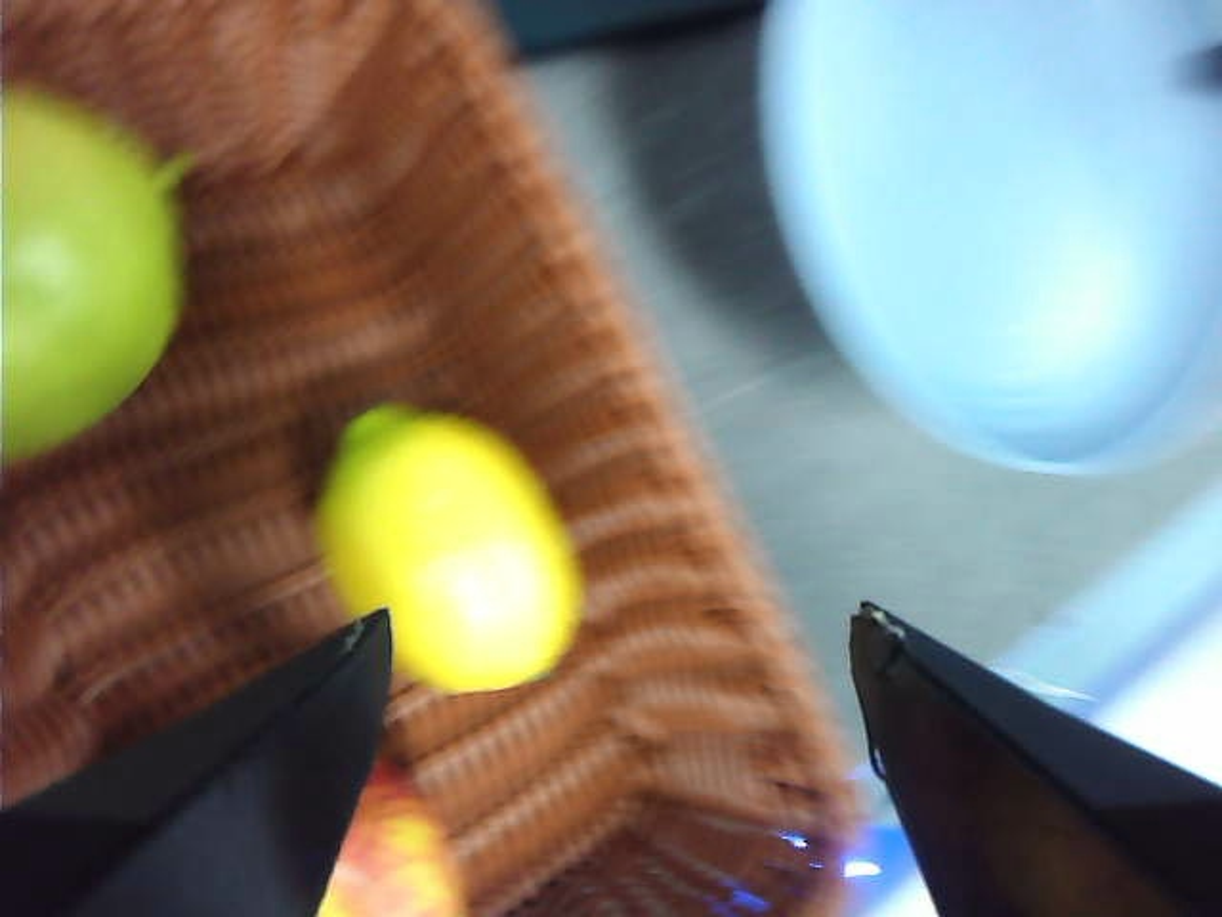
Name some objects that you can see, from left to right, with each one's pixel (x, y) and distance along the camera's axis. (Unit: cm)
1. green apple: [92, 253]; 17.7 cm
2. brown wicker basket: [375, 209]; 26.4 cm
3. red yellow fruit: [394, 860]; 17.8 cm
4. yellow lemon: [438, 522]; 20.6 cm

